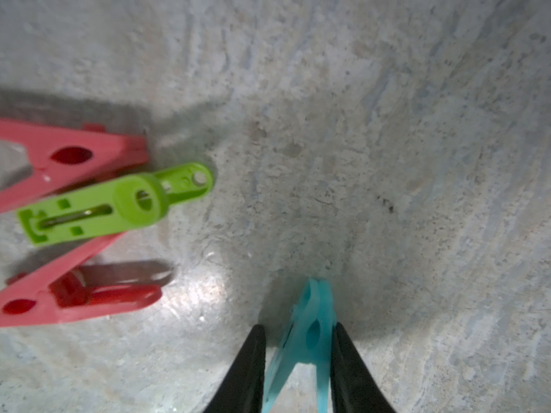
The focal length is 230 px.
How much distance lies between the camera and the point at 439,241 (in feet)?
0.289

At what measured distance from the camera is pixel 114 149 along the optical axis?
0.070 m

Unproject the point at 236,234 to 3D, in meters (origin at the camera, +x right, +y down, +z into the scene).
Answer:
(-0.014, 0.010, 0.088)

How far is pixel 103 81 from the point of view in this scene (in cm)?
7.6

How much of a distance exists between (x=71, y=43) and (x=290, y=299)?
0.352 feet

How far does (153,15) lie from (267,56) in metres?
0.035

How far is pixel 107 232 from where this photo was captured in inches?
2.59

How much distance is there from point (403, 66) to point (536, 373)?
0.148 meters

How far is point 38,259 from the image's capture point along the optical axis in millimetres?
91

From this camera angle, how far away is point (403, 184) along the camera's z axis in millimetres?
83

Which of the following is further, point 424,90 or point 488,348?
point 488,348

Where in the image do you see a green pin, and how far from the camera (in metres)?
(110, 205), 0.066 metres

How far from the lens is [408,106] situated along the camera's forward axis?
0.252 feet

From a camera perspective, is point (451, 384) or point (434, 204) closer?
point (434, 204)

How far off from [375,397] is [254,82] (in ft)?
0.300

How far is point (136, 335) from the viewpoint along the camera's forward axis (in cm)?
9.9

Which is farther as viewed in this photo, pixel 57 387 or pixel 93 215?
pixel 57 387

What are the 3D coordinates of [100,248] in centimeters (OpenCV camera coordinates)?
(-5.8, 1.3, 8.2)

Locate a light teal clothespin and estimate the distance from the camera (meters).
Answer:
(316, 307), 0.082 meters
